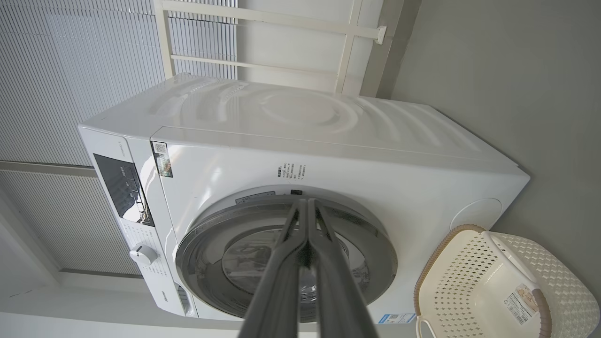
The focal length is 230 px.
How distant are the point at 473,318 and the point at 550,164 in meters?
0.374

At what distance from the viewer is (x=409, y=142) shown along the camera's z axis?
1.529ft

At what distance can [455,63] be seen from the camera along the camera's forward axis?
0.661 metres

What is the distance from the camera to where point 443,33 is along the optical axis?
71.5 centimetres

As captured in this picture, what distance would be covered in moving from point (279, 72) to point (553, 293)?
116.0 cm

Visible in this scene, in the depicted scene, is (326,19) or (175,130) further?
(326,19)

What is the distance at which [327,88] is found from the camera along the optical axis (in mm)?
1183

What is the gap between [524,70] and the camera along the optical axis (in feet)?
1.501

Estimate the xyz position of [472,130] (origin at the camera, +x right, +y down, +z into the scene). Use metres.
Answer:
(0.448, -0.098, 0.586)

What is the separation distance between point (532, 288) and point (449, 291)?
0.920ft

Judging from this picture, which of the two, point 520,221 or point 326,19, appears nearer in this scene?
point 520,221

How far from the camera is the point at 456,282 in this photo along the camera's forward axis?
0.532 meters

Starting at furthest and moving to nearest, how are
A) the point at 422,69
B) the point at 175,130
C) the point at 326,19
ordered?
the point at 326,19, the point at 422,69, the point at 175,130

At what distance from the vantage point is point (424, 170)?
0.401 meters

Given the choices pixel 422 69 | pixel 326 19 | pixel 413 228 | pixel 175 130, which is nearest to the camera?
pixel 175 130

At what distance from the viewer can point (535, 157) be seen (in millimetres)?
428

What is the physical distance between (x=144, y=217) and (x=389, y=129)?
0.543 m

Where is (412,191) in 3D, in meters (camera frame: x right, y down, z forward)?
(0.212, 0.042, 0.428)

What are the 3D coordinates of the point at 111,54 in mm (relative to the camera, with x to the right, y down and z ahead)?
(-922, -562, 1095)

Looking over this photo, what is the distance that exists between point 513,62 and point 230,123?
2.020ft

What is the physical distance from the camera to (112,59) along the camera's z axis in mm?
1108

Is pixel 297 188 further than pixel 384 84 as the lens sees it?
No

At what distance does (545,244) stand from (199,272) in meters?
0.676
